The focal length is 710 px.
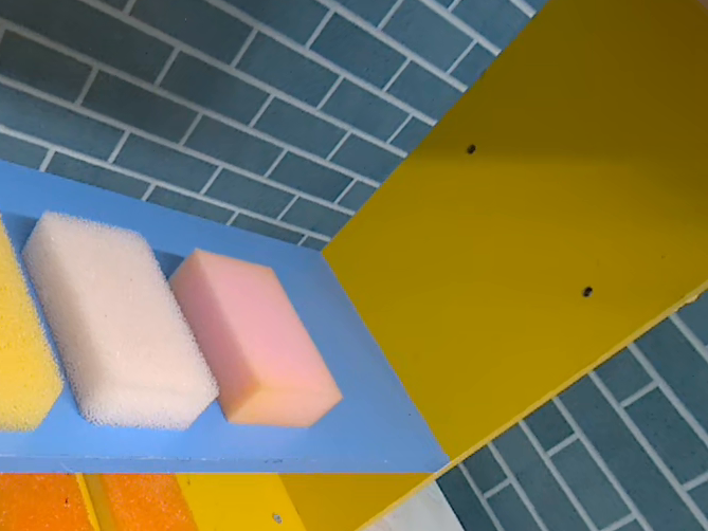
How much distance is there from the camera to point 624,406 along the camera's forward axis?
33.57 inches

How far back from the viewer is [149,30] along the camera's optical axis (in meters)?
0.644

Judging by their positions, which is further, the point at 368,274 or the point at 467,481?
the point at 467,481

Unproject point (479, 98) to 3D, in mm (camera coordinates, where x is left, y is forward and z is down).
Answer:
(-75, 598, -100)

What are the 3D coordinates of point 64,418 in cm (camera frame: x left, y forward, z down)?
(12.6, 29.9, 6.0)

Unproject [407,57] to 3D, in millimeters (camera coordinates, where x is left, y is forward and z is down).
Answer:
(-38, 844, -185)

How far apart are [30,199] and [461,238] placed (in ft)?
1.030

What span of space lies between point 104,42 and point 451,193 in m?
0.304

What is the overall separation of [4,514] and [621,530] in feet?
2.167

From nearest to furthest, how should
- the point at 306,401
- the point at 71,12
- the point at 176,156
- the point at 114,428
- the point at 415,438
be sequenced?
the point at 114,428
the point at 306,401
the point at 415,438
the point at 71,12
the point at 176,156

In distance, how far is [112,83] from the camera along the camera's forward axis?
0.653m

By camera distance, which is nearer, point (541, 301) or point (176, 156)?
point (541, 301)

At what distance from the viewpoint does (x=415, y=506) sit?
791mm

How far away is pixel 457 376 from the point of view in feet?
1.846

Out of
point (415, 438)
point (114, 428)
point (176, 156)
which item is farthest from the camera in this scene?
point (176, 156)

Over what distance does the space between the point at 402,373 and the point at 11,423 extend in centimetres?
36.2

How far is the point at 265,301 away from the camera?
0.444 meters

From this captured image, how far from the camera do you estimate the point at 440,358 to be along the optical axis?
1.880ft

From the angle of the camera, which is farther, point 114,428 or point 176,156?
point 176,156

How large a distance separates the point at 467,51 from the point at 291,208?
0.220m

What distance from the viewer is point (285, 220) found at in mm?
917

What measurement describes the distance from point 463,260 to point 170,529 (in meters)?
0.274

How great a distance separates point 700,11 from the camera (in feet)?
1.740
